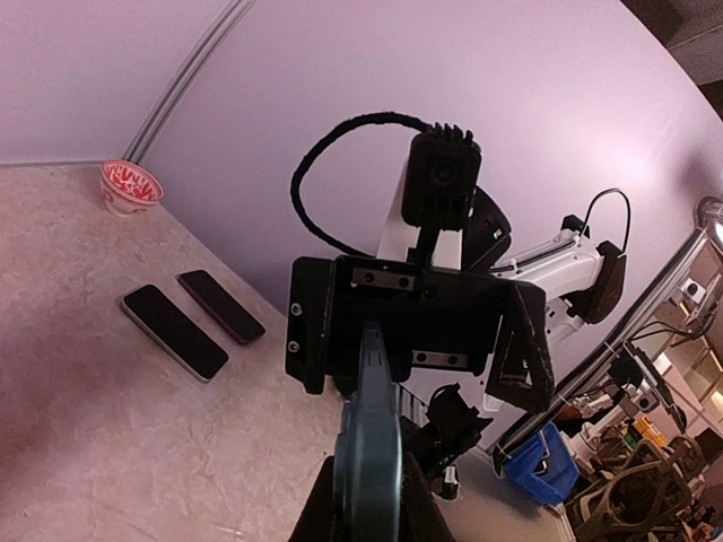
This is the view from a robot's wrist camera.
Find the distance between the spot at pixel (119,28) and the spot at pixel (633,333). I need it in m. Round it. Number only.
1.09
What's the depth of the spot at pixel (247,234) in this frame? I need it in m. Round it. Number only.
0.76
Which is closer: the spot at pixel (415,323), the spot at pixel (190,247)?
spot at pixel (415,323)
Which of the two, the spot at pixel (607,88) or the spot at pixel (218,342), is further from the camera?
spot at pixel (607,88)
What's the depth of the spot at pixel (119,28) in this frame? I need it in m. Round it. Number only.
0.46
